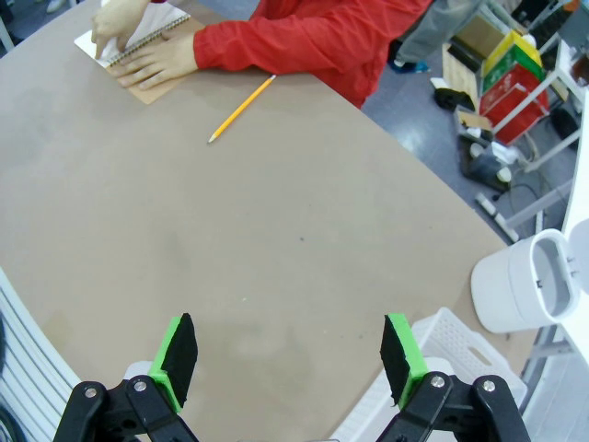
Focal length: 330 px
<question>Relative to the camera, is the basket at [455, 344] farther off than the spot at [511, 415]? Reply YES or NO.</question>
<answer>YES.</answer>
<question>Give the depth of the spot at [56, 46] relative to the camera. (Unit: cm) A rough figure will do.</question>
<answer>49 centimetres.</answer>
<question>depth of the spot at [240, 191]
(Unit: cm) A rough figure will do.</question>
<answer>46 centimetres.</answer>
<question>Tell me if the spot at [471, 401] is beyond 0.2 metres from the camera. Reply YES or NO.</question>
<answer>NO.</answer>
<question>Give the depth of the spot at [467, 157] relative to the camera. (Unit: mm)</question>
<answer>1792 millimetres.</answer>
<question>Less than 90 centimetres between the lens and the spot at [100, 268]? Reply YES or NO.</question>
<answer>YES.</answer>
